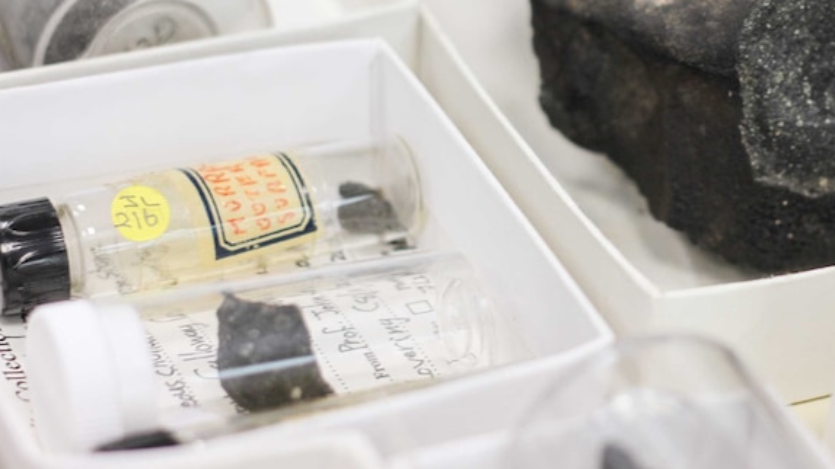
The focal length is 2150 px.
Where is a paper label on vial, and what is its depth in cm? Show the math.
Pixel: (337, 334)
Edge pixels: (153, 363), (462, 322)
Span in the image = sqrt((462 - 153)**2 + (363 - 322)**2) = 312 px
Actual span ~ 4.7 cm
Distance from the camera = focal length * actual span / span in the image = 2150 * 4.7 / 312 = 32.4 cm
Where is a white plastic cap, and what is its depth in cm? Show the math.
Pixel: (89, 375)
Edge pixels: (79, 300), (99, 444)
Span in the image = sqrt((99 - 79)**2 + (444 - 300)**2) = 145 px
Actual span ~ 2.0 cm
Distance from the camera = focal length * actual span / span in the image = 2150 * 2.0 / 145 = 29.7 cm
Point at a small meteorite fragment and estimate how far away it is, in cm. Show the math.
Pixel: (267, 356)
Edge pixels: (225, 297), (300, 399)
Span in the image = sqrt((300 - 225)**2 + (399 - 297)**2) = 127 px
Actual span ~ 1.9 cm
Distance from the camera = focal length * actual span / span in the image = 2150 * 1.9 / 127 = 32.2 cm
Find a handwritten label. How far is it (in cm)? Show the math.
Pixel: (252, 203)
Edge pixels: (195, 191), (312, 210)
Span in the image = sqrt((312 - 195)**2 + (210 - 191)**2) = 119 px
Actual span ~ 1.9 cm
Distance from the camera = focal length * actual span / span in the image = 2150 * 1.9 / 119 = 34.3 cm
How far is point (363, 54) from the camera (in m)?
0.370
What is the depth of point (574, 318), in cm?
32.0
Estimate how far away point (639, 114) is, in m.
0.374
